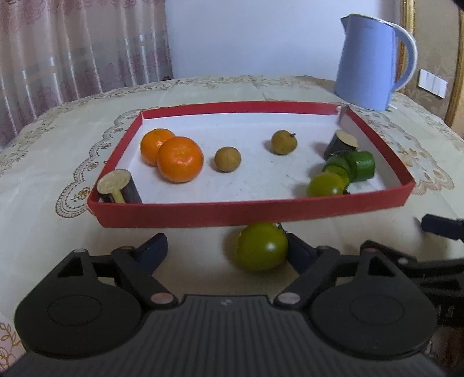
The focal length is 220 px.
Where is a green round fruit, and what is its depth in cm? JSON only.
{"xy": [261, 249], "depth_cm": 13.0}
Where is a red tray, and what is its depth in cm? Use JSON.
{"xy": [223, 212], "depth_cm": 15.5}
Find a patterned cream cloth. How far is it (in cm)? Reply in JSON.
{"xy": [49, 170], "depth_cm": 24.4}
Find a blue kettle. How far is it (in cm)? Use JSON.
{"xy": [364, 83], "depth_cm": 37.8}
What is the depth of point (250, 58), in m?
0.984
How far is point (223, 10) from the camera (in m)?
0.846
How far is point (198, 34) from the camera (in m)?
0.968
